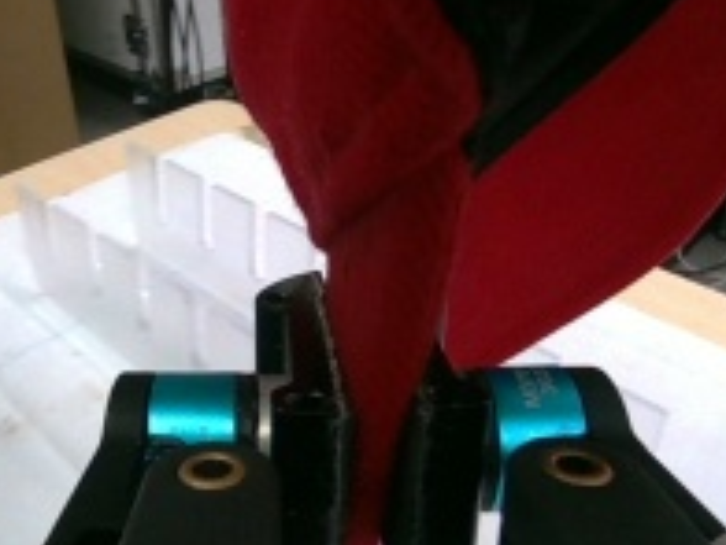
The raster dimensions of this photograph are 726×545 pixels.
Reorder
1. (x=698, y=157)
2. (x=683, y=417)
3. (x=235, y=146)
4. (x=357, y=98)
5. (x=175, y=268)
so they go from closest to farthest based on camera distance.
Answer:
(x=357, y=98), (x=698, y=157), (x=683, y=417), (x=175, y=268), (x=235, y=146)

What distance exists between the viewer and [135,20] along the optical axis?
6.686 feet

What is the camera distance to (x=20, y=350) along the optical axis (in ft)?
1.229

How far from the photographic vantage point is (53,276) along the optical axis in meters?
0.390

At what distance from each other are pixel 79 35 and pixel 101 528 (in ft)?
7.945

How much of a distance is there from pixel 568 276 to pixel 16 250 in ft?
1.276

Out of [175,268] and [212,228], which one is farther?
[175,268]

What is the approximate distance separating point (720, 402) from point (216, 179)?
0.322 metres

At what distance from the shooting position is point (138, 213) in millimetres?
434

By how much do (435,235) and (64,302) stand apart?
352 millimetres

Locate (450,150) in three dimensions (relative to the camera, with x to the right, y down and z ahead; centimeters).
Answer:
(0.8, -1.1, 7.6)

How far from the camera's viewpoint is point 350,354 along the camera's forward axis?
0.290 feet

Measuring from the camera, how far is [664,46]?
0.340 ft

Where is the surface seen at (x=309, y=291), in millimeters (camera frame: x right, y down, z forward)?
(-8, 3, 118)

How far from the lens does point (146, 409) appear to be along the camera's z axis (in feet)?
0.275

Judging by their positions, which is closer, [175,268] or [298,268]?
[298,268]

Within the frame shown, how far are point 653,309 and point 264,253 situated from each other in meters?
0.210

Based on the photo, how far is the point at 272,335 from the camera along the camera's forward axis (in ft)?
0.360

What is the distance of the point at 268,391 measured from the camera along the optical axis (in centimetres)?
8.8

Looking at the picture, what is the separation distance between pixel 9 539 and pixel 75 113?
1.995 metres

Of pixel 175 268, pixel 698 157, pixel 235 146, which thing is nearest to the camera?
pixel 698 157

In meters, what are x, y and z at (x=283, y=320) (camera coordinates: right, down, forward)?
(-0.011, 0.007, 0.108)

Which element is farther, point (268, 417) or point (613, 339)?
point (613, 339)
